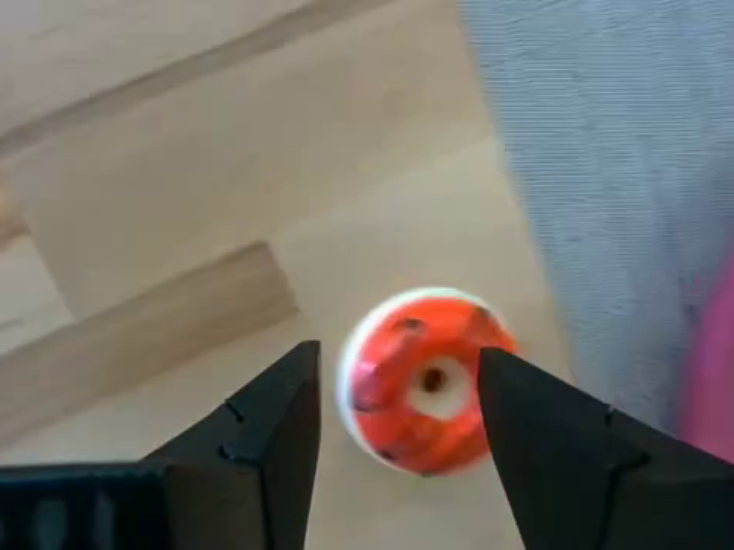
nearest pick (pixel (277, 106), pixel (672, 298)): pixel (277, 106)
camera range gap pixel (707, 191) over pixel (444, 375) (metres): 0.032
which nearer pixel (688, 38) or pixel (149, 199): pixel (149, 199)
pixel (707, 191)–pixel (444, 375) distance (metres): 0.115
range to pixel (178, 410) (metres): 0.136
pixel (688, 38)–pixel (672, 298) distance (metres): 0.087
